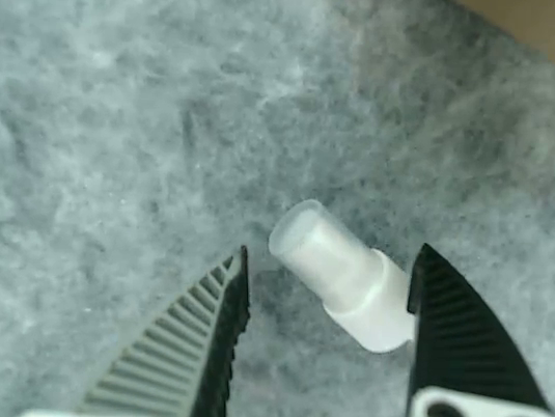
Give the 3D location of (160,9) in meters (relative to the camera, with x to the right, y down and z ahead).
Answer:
(-0.029, -0.050, 0.119)

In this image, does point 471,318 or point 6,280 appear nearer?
point 471,318

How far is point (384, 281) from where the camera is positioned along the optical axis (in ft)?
0.426

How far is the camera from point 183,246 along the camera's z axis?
14.0 centimetres

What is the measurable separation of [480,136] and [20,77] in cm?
12.5

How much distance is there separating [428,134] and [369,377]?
0.274 ft

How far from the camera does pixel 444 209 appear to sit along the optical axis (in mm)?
140

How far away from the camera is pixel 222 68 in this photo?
0.407 ft

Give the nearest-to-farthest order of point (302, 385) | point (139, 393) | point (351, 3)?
1. point (139, 393)
2. point (351, 3)
3. point (302, 385)

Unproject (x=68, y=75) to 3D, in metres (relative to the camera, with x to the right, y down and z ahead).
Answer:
(-0.054, -0.034, 0.124)

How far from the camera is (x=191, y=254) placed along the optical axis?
0.463 feet

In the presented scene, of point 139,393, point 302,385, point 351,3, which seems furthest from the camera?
point 302,385

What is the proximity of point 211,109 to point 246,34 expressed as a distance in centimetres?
2.1

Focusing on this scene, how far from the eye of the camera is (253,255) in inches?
5.60

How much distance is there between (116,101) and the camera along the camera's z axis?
12.6 centimetres

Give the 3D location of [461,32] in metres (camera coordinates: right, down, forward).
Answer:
(0.049, -0.047, 0.124)

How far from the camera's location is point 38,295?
0.469ft

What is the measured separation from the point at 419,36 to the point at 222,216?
73 mm

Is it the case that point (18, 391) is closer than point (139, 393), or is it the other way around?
point (139, 393)

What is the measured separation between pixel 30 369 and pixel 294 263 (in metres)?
0.092

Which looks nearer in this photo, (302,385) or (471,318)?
(471,318)

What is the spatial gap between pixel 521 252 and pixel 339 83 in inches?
3.13

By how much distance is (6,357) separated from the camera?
14.9 cm
